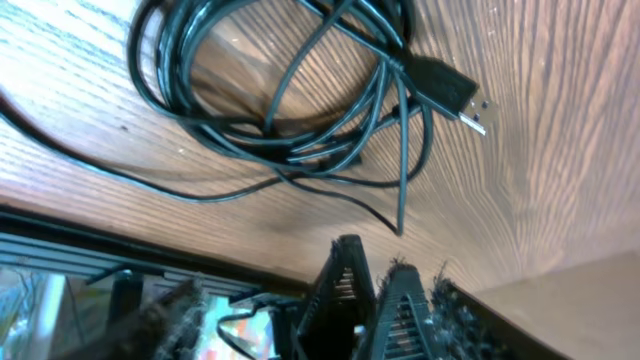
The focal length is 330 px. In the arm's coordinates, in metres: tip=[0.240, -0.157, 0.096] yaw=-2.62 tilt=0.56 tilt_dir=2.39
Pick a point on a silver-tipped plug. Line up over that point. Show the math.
Silver-tipped plug: at (451, 92)
Where the gripper would land: (279, 62)
Error right in the picture ≈ 0.066 m
Error up in the picture ≈ 0.008 m, after correcting for the viewing angle (in raw pixels, the point is below the landing spot)
Picture right, in the arm's axes = (cos(yaw), sin(yaw)) = (cos(-2.62), sin(-2.62)) = (-0.867, -0.498)
Picture up, in the arm's axes = (-sin(yaw), cos(yaw)) = (0.498, -0.867)
Move = error right * picture right + error up * picture up = 0.066 * (-0.867, -0.498) + 0.008 * (0.498, -0.867) = (-0.053, -0.040) m
Target = tip + move = (0.240, -0.157) + (-0.053, -0.040) = (0.187, -0.197) m
Distance to move = sqrt((-0.053)^2 + (-0.040)^2) = 0.066 m
Lined up already (within 0.02 m)? 0.066 >= 0.02, so no
